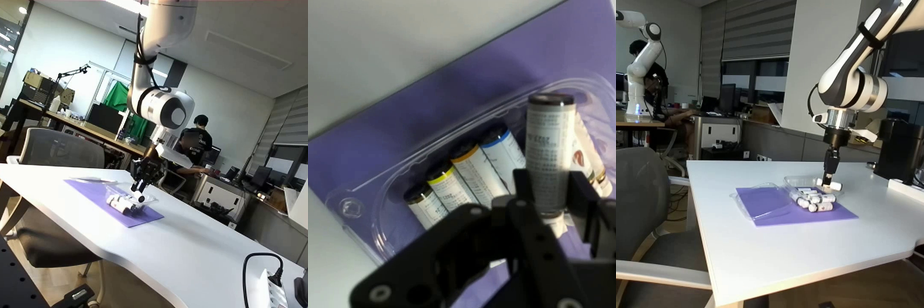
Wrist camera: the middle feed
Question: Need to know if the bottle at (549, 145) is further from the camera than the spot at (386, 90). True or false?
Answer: False

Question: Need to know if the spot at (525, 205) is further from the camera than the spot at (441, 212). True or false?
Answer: False

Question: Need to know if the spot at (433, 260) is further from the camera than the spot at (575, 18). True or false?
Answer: False

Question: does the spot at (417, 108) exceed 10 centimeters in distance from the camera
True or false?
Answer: True

